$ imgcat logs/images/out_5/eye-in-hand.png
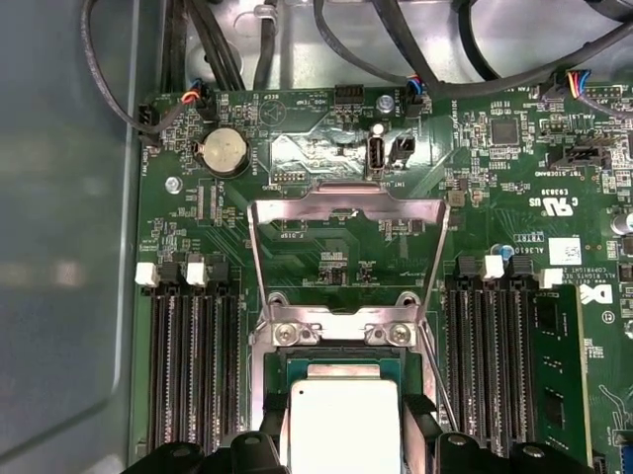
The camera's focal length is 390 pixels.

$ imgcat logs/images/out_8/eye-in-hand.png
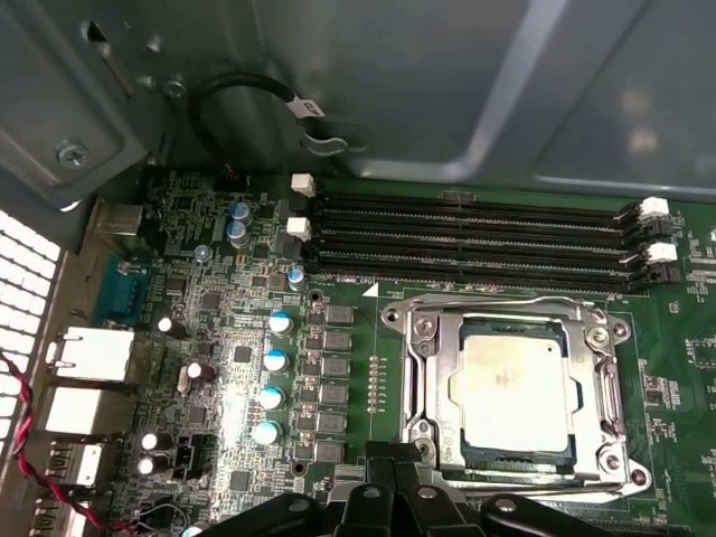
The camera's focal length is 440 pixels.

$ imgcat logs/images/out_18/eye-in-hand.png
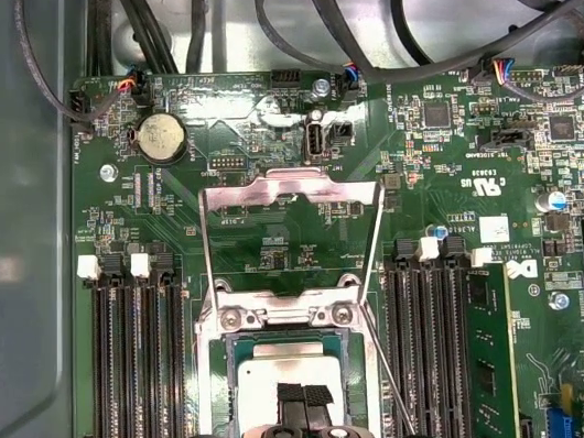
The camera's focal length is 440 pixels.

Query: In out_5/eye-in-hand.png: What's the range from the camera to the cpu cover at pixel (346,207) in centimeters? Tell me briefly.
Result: It's 16.9 centimeters away.
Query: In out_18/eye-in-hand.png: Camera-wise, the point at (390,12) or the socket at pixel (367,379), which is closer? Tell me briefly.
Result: The socket at pixel (367,379) is closer.
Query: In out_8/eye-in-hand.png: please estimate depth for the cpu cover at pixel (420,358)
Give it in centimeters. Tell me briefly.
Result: The cpu cover at pixel (420,358) sits about 17.2 centimeters away.
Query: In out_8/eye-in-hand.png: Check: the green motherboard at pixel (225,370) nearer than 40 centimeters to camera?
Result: yes
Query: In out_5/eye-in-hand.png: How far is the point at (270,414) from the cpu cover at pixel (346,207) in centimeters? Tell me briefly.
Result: 8.7 centimeters
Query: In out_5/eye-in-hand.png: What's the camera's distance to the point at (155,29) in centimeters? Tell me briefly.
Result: Estimated at 19.1 centimeters.
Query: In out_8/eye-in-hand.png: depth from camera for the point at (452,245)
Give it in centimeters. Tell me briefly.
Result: Maybe 18.9 centimeters.
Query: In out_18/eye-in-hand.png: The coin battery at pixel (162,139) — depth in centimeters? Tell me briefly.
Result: Approximately 18.3 centimeters.
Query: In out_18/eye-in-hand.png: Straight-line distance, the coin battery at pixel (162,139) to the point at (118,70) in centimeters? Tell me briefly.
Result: Somewhere around 5.3 centimeters.
